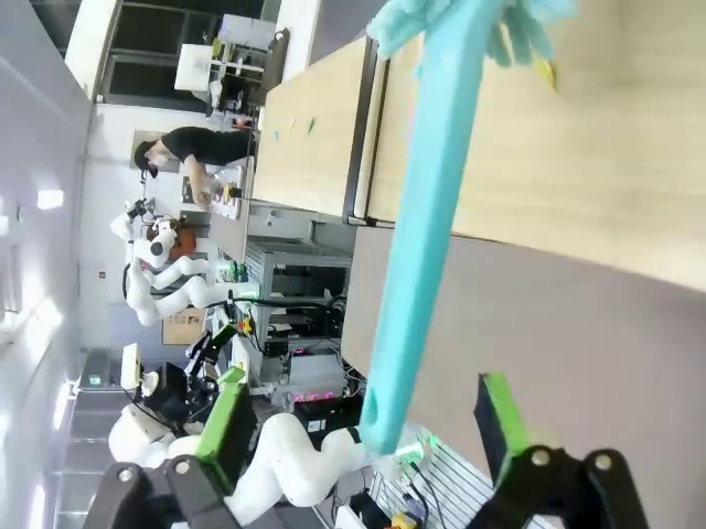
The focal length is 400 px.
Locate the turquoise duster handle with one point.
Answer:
(425, 220)

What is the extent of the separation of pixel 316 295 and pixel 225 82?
118.25 inches

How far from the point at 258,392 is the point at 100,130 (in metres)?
4.251

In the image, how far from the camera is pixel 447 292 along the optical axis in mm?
755

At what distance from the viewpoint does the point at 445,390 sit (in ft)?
2.447

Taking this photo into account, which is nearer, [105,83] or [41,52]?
[41,52]

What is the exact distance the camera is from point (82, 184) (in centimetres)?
440.7

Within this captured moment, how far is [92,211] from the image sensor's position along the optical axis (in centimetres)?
459.5

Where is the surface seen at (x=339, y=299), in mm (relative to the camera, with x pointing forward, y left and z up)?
(2578, 97, -172)

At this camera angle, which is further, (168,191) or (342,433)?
(168,191)

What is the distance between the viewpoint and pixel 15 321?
8.088ft

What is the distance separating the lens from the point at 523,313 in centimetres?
59.5

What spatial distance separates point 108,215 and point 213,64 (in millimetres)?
2515

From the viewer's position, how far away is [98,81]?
3738mm

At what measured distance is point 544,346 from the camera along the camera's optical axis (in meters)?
0.556

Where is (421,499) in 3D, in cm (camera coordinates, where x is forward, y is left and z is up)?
(98.7, -19.1, -64.0)

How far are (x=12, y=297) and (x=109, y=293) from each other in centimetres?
268.8

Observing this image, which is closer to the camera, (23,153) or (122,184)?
(23,153)
